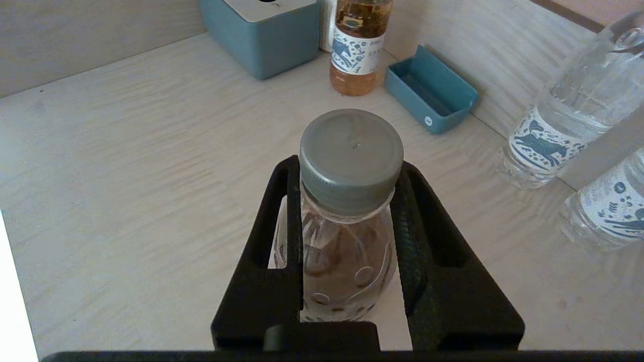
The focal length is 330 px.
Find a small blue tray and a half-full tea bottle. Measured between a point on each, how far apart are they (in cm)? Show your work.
Small blue tray: pixel (436, 96), depth: about 43.1 cm
Half-full tea bottle: pixel (356, 78), depth: about 41.9 cm
Offset in the image plane: about 11.1 cm
Depth offset = 43.1 - 41.9 = 1.2 cm
Distance = sqrt(offset in the image plane^2 + depth offset^2) = sqrt(11.1^2 + 1.2^2) = 11.2 cm
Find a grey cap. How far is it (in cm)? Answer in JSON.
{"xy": [352, 151], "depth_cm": 11.0}
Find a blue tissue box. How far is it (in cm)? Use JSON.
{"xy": [264, 30], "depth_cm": 40.1}
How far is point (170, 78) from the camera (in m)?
0.457
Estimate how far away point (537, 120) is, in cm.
31.5
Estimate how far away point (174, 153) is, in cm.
38.1
